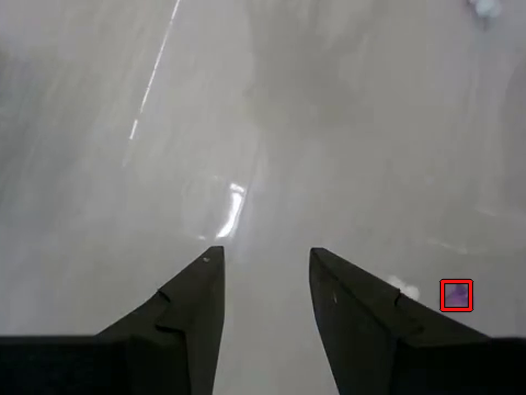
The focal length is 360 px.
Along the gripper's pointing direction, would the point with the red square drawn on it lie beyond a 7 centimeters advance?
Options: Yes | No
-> Yes
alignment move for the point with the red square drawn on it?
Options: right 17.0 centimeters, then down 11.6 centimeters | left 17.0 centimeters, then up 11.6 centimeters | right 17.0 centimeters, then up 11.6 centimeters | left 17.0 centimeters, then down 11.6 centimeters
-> right 17.0 centimeters, then down 11.6 centimeters
